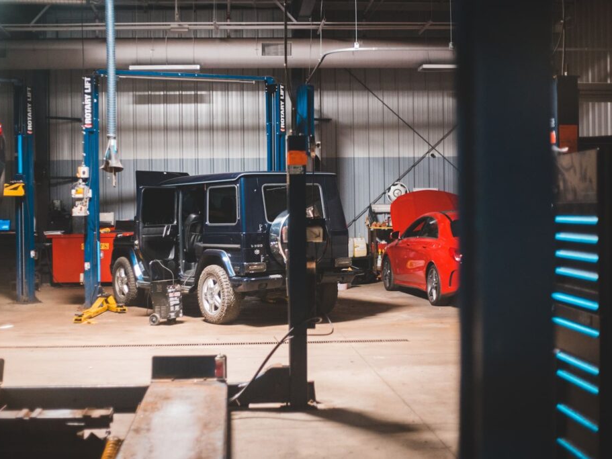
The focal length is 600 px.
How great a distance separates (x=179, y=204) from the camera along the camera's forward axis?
9065 mm

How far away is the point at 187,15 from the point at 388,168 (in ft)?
22.2

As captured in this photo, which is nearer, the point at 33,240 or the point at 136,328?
the point at 136,328

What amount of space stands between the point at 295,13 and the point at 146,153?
5.33 m

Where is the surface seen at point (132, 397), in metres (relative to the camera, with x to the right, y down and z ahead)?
(-1.28, 1.24, 4.37)

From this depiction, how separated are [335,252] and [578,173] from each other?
628 centimetres

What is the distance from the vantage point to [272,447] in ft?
12.3

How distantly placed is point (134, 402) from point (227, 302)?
3.62 meters

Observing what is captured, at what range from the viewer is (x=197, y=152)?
15906 millimetres

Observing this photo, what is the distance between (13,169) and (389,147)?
10274mm

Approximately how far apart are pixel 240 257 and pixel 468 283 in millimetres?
6110

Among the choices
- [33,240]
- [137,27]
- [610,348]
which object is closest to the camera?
[610,348]

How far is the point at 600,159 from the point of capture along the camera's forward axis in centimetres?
203

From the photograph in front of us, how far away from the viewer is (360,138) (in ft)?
53.7

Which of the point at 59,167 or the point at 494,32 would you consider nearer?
the point at 494,32

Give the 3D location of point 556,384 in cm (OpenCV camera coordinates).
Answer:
(97, 60, 232)

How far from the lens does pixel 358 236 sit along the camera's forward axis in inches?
634

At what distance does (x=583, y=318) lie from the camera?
2.12m

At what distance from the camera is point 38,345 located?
695cm

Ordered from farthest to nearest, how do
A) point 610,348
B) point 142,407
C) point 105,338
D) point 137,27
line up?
point 137,27
point 105,338
point 142,407
point 610,348

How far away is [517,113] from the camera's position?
1716 millimetres

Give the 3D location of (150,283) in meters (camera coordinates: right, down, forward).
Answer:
(-2.34, 0.81, 8.92)

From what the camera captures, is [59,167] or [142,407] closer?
[142,407]
